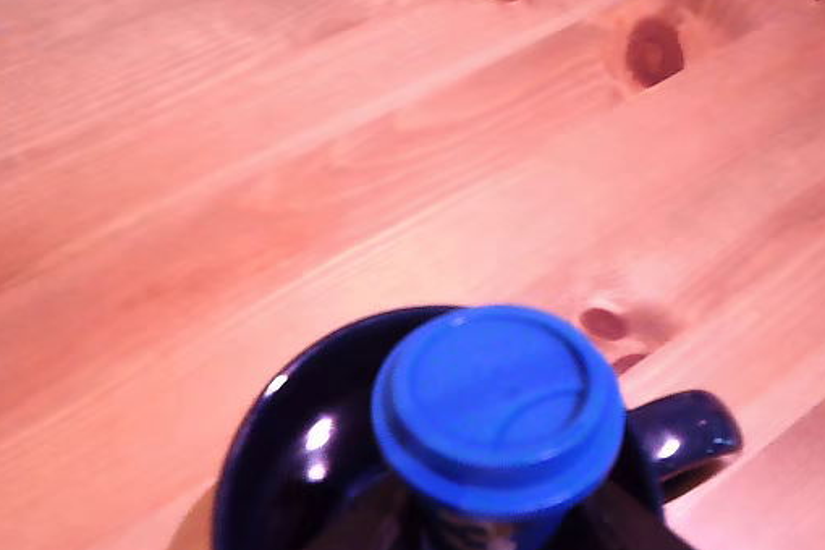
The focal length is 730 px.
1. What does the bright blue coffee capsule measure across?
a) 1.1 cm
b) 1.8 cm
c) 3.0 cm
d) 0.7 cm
c)
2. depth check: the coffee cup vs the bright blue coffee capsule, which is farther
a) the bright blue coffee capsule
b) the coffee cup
b)
